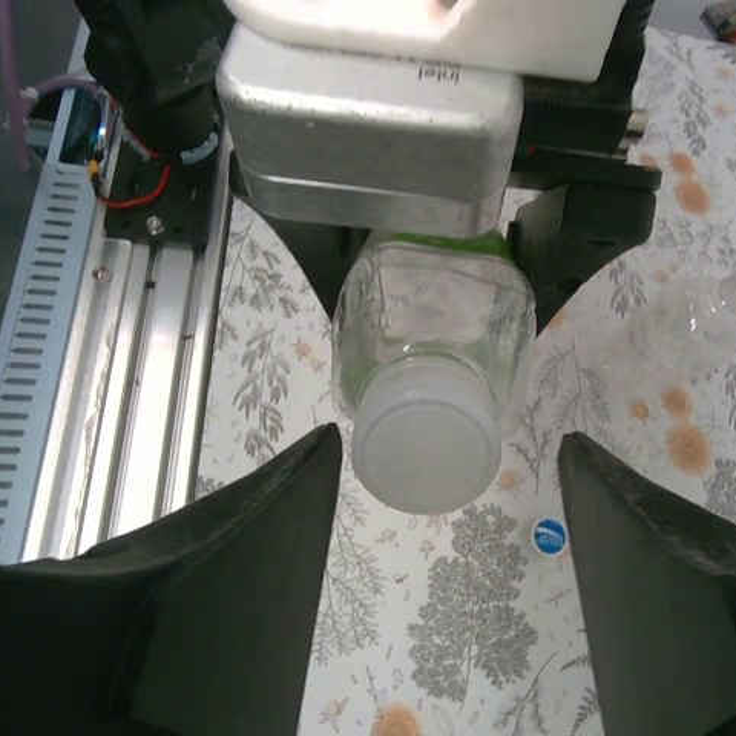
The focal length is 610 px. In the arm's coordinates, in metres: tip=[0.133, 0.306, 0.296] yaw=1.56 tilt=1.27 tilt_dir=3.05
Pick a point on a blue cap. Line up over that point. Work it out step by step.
Blue cap: pixel (549, 535)
Spot straight below the gripper: (448, 443)
Offset right in the picture ~ 0.145 m
Offset up in the picture ~ 0.013 m (as if seen from straight overhead; perspective puts the point's pixel below the landing spot)
Picture right, in the arm's axes = (cos(yaw), sin(yaw)) = (cos(1.56), sin(1.56)) = (0.011, 1.000)
Picture up, in the arm's axes = (-sin(yaw), cos(yaw)) = (-1.000, 0.011)
Move = offset right * picture right + offset up * picture up = 0.145 * (0.011, 1.000) + 0.013 * (-1.000, 0.011) = (-0.011, 0.145) m
Target = tip + move = (0.133, 0.306) + (-0.011, 0.145) = (0.122, 0.451) m
Length of the move = sqrt((-0.011)**2 + 0.145**2) = 0.145 m
Lined up to begin with (within 0.02 m)? 0.145 >= 0.02, so no
